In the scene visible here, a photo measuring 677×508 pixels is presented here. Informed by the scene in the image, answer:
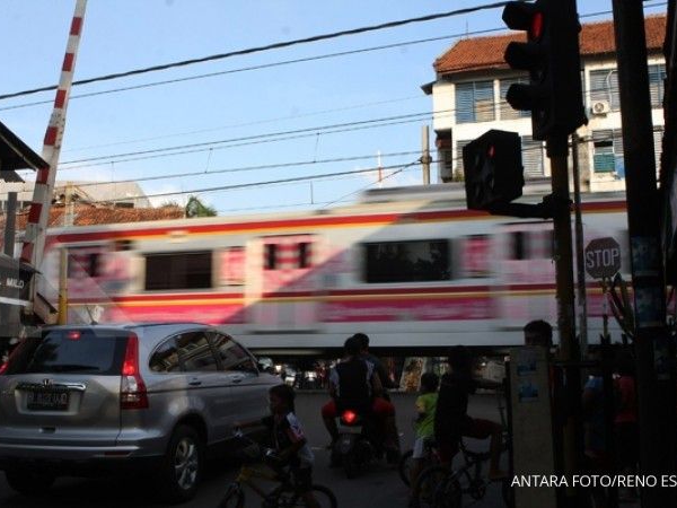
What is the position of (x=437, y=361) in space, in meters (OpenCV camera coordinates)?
(2.47, 2.69, 19.23)

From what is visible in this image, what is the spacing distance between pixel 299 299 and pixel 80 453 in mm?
10559

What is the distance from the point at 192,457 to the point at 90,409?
116 centimetres

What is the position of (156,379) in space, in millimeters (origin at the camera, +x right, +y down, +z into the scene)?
(-1648, 1138, 6949)

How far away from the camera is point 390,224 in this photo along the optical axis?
53.9ft

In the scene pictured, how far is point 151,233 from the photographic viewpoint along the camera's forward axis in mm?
18321

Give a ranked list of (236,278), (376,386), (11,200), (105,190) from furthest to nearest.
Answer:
(105,190) → (236,278) → (11,200) → (376,386)

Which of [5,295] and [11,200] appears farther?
[11,200]

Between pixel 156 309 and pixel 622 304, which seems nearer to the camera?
pixel 622 304

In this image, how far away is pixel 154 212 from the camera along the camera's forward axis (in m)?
44.2

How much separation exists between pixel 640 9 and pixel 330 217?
40.7 ft

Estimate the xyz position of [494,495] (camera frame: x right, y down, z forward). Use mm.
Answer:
(1509, 2326, 7434)

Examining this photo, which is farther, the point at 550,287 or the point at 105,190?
the point at 105,190

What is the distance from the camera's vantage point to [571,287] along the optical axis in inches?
190

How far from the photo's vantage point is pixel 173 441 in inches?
274

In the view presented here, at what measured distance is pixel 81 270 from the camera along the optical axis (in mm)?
19124

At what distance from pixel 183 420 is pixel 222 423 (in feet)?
2.48

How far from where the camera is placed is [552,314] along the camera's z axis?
50.5ft

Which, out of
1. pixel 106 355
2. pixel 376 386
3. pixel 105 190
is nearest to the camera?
pixel 106 355

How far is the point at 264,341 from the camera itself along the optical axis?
1732 cm

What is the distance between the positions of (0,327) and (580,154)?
26737mm

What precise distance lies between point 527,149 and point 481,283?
1856 centimetres

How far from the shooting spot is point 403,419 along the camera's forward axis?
12.1m
